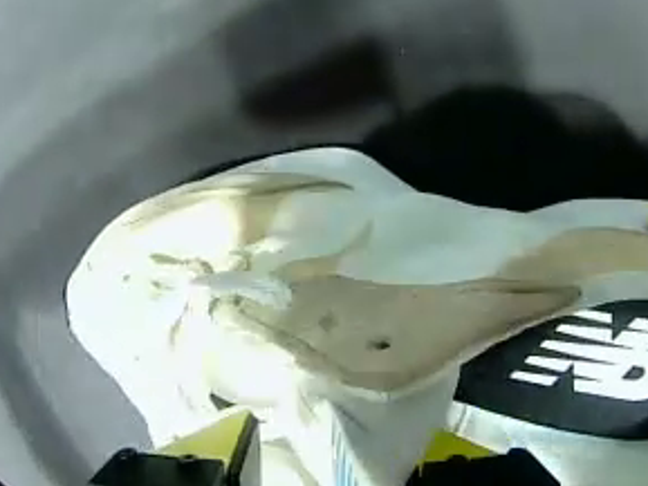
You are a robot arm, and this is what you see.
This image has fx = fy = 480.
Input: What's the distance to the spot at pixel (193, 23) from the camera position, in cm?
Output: 20.1 cm
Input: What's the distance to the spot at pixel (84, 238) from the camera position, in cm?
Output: 26.0 cm
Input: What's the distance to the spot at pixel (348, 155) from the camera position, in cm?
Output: 17.8 cm
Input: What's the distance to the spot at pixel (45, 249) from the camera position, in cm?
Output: 28.0 cm
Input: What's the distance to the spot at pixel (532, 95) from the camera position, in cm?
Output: 15.4 cm
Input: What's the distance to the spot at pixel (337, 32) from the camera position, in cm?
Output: 17.7 cm
